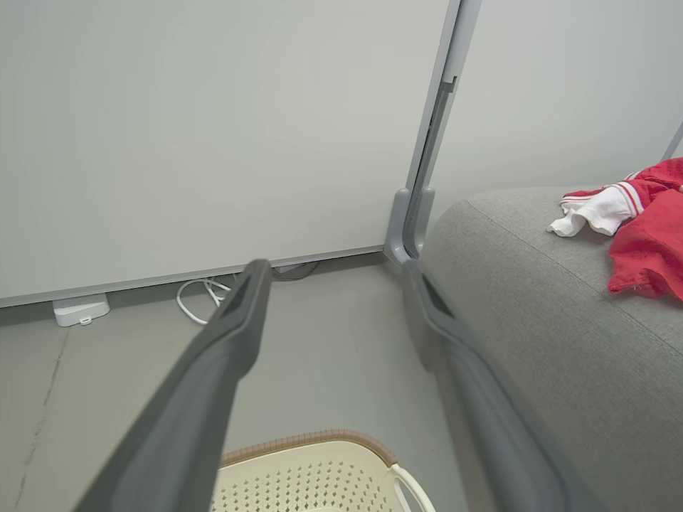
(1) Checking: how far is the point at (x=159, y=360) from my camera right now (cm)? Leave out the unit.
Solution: 65.3
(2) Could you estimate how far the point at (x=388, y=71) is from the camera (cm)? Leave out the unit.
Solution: 67.7
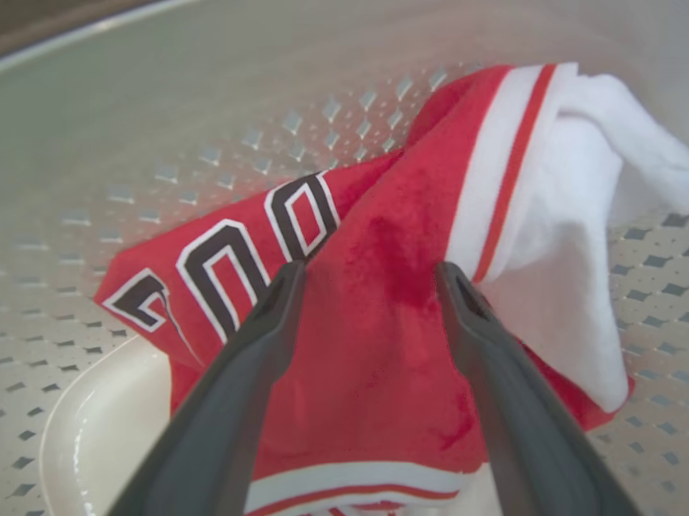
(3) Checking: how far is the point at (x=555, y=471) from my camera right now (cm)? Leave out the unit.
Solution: 5.0
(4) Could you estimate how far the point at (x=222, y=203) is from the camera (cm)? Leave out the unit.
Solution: 12.3
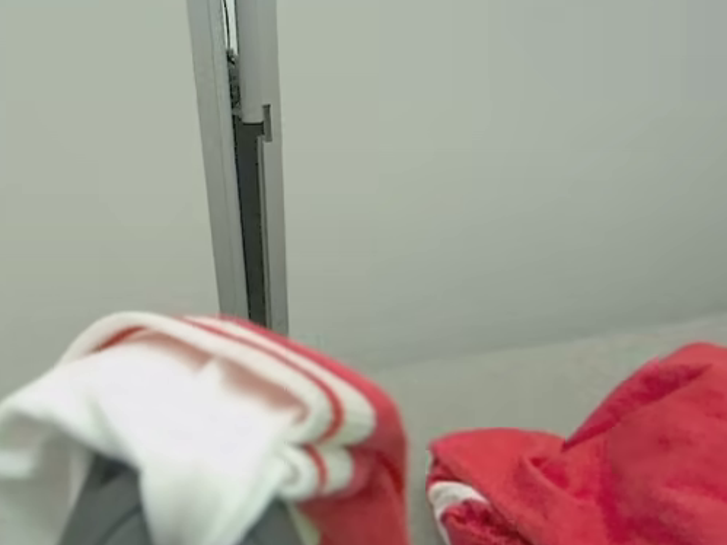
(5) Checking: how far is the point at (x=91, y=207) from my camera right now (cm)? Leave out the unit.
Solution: 64.6
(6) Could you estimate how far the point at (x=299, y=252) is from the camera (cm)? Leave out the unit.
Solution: 75.1
